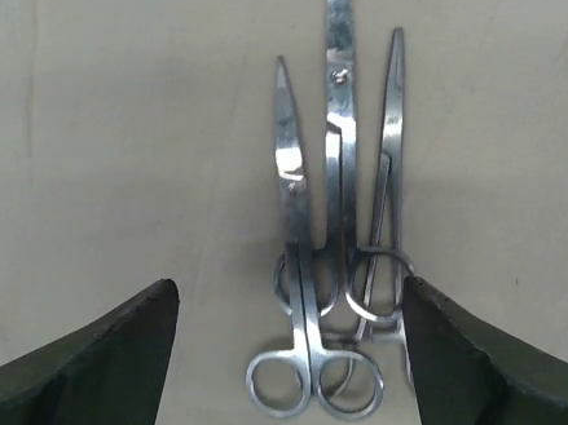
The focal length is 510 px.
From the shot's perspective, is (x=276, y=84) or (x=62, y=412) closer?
(x=62, y=412)

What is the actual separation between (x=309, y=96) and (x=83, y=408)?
0.128 m

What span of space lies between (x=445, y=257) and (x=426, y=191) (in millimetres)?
26

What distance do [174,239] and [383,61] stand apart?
0.341 feet

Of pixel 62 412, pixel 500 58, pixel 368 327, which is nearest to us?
pixel 62 412

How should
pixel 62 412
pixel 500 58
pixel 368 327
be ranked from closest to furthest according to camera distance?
1. pixel 62 412
2. pixel 500 58
3. pixel 368 327

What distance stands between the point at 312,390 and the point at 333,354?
18 millimetres

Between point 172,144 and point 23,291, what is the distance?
90 mm

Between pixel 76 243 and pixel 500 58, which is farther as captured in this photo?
pixel 76 243

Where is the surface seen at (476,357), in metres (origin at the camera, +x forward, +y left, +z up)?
(0.086, -0.034, -0.025)

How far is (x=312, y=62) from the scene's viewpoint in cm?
18.0

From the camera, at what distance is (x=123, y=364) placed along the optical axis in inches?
4.20

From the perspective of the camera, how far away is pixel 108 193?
20.1 cm

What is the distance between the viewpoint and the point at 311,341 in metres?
0.196

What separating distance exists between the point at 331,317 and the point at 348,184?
52 mm

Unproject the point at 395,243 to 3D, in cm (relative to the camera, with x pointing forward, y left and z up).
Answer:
(18.6, -4.2, -1.2)

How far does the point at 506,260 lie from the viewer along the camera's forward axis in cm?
18.3

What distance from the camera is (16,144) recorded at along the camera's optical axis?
0.667ft

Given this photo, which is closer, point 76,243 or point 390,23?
point 390,23

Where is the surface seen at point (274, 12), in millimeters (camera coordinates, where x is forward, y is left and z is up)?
(179, 3, 72)

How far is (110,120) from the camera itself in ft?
0.641

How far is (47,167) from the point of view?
203mm

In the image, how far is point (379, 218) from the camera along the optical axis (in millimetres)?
185
